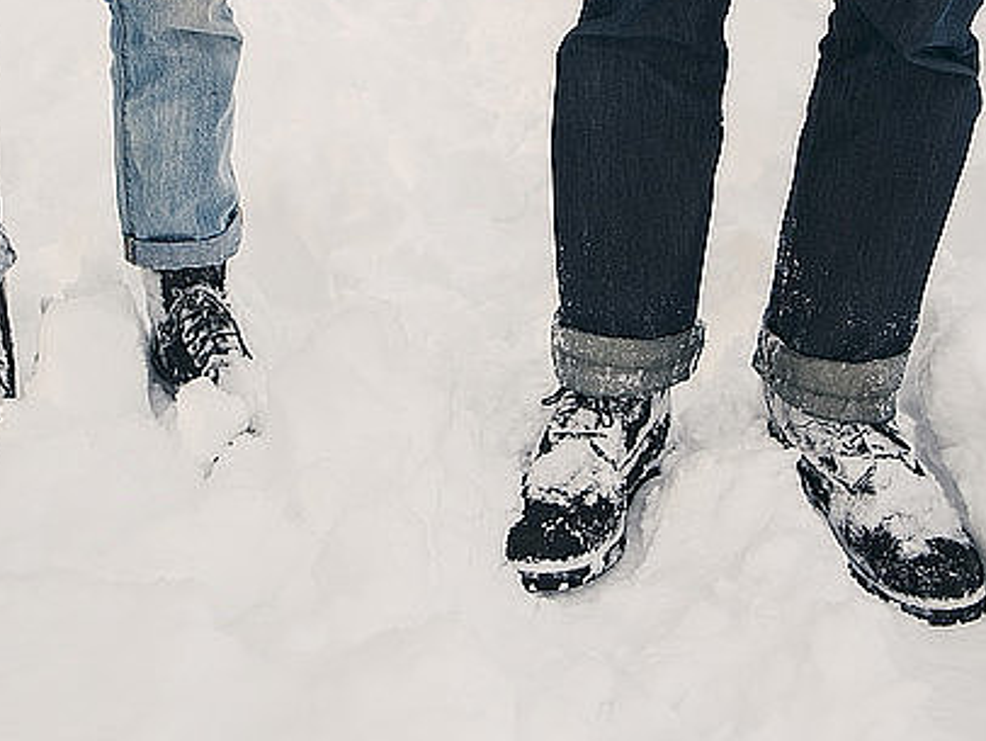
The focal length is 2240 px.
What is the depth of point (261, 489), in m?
2.349
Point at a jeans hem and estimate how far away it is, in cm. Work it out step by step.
Position in the image: (625, 360)
Opposite edges: (554, 363), (698, 358)
Apparent size = √((698 − 554)² + (363 − 358)²) = 144 px
Real size ≈ 14.7 cm
Depth = focal length × real size / apparent size = 2240 × 14.7 / 144 = 228.7 cm
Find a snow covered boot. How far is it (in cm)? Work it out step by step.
Position in the image: (885, 513)
Opposite edges: (768, 392), (977, 618)
Apparent size = √((977 − 768)² + (618 − 392)²) = 308 px
Real size ≈ 30.9 cm
Depth = focal length × real size / apparent size = 2240 × 30.9 / 308 = 224.7 cm
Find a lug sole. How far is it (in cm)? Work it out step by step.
Position in the image: (877, 586)
Opposite edges: (797, 477), (955, 625)
Apparent size = √((955 − 797)² + (625 − 477)²) = 216 px
Real size ≈ 21.3 cm
Depth = focal length × real size / apparent size = 2240 × 21.3 / 216 = 220.9 cm
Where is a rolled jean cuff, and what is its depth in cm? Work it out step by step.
Position in the image: (829, 382)
Opposite edges: (751, 363), (894, 397)
Apparent size = √((894 − 751)² + (397 − 363)²) = 147 px
Real size ≈ 15.1 cm
Depth = focal length × real size / apparent size = 2240 × 15.1 / 147 = 230.1 cm
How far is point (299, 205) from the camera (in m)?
2.841
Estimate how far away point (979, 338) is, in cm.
246.7
